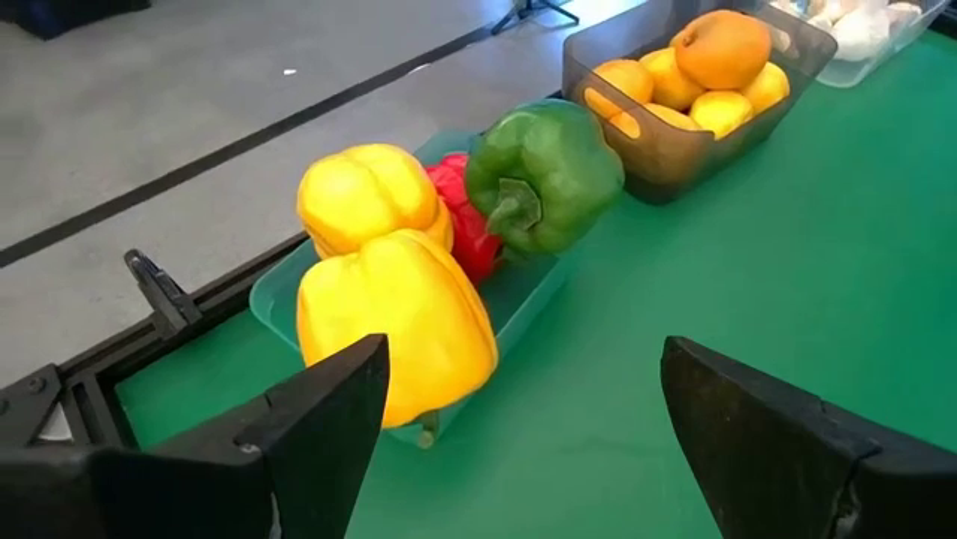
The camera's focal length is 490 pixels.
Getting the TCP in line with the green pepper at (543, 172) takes 1.8 cm to the right and 2.2 cm up.
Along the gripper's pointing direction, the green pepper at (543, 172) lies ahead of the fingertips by 13.9 cm.
